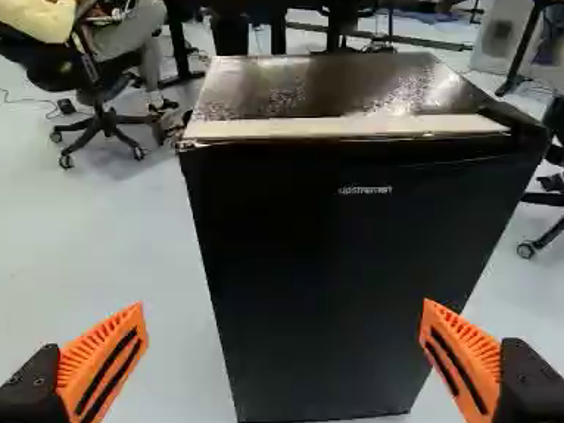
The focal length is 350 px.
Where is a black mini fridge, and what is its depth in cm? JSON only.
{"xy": [355, 182], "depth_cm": 45.9}
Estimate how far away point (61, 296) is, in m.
1.261
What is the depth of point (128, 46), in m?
1.740
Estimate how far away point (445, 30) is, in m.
4.719
